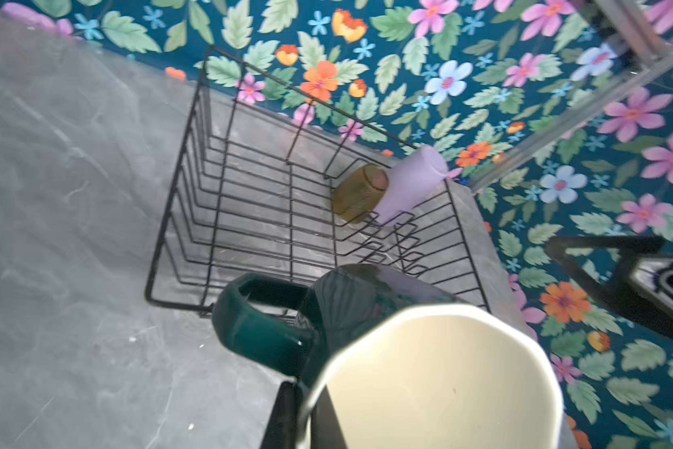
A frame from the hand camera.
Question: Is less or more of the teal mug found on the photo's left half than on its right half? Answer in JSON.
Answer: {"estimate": "less"}

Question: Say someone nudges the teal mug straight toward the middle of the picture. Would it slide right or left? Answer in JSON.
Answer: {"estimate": "left"}

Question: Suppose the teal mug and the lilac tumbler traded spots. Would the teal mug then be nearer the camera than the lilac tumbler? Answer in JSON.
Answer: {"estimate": "no"}

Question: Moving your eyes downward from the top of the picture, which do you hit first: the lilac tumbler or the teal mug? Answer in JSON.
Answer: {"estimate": "the lilac tumbler"}

